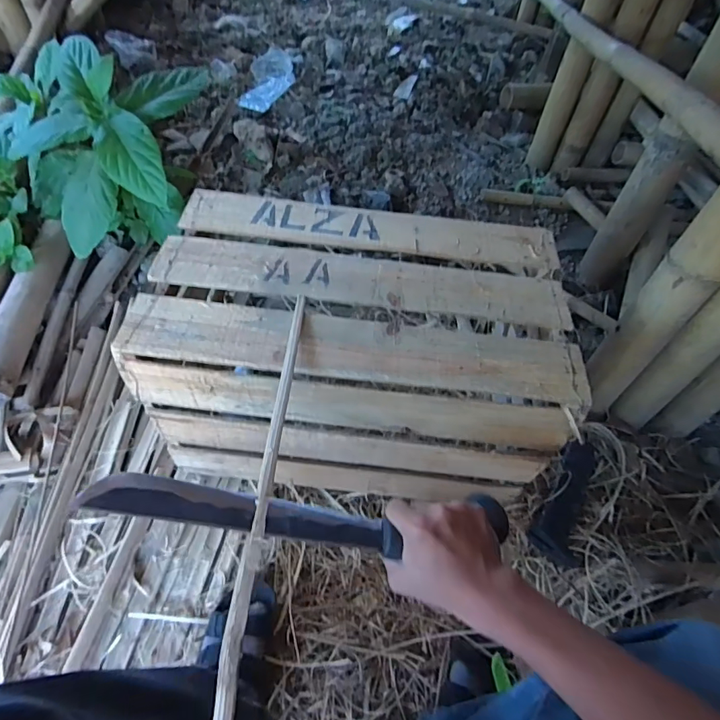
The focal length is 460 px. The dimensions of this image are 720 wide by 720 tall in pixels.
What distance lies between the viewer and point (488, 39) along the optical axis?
2.043m

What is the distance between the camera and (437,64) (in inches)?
72.12

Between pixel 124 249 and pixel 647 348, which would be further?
pixel 124 249

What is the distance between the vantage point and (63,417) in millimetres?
828

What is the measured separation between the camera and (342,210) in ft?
2.478

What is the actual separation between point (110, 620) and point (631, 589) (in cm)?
77.3

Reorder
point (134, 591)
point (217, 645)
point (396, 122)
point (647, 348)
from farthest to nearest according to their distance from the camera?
point (396, 122) > point (647, 348) > point (134, 591) > point (217, 645)

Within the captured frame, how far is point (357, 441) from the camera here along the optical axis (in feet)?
2.184

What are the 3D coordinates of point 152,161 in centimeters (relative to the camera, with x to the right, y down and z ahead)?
(-40.3, -38.5, 87.4)

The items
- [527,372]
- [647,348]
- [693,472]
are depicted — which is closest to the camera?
[527,372]

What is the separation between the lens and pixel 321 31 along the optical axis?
1.953 m

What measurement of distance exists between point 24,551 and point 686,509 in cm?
110.2

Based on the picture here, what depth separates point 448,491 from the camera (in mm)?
796

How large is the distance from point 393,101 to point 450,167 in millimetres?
433

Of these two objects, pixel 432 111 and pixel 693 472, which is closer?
pixel 693 472

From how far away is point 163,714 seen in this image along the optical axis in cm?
47.5

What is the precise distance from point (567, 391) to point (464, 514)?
0.234 metres

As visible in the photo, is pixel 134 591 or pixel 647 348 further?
pixel 647 348

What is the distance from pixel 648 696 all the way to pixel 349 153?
148.1cm

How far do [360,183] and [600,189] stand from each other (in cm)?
77.7

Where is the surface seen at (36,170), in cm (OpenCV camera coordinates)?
(-74.5, -43.7, 102.8)

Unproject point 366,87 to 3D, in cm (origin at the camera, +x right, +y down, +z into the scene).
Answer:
(2.0, -103.1, 174.2)

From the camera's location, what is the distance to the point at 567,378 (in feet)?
1.882
